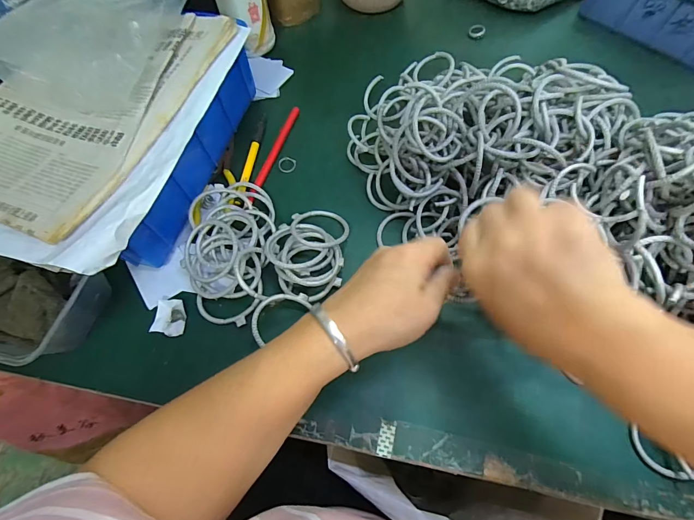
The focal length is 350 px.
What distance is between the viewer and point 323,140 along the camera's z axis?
44.1 centimetres

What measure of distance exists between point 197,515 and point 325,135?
39.0 centimetres

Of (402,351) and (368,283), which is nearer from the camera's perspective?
(368,283)

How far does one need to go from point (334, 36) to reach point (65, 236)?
0.446m

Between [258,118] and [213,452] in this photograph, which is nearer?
[213,452]

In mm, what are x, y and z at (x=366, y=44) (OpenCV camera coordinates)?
(28, -314, 513)

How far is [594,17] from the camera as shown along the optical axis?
51.9 centimetres

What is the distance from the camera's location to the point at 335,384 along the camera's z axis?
1.028ft

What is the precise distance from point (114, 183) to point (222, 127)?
0.507 feet

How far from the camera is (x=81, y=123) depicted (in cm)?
33.0

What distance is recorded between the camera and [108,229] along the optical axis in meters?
0.270

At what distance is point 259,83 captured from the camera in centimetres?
47.4

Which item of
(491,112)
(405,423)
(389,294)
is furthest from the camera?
(491,112)

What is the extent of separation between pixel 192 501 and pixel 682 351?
26.7 centimetres

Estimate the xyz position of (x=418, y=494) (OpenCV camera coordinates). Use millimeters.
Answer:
(133, 440, 661)

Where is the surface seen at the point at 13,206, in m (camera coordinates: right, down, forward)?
(-0.262, -0.042, 0.278)

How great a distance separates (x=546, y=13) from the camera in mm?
532

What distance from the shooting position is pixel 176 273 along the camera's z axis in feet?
1.224

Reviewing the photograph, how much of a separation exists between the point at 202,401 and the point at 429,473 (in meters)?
0.592

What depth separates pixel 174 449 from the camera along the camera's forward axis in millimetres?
207

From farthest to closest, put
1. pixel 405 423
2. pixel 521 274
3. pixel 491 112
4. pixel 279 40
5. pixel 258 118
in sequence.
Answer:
pixel 279 40 → pixel 258 118 → pixel 491 112 → pixel 405 423 → pixel 521 274

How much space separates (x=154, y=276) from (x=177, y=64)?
21.3 cm

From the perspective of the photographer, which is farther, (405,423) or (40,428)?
(40,428)
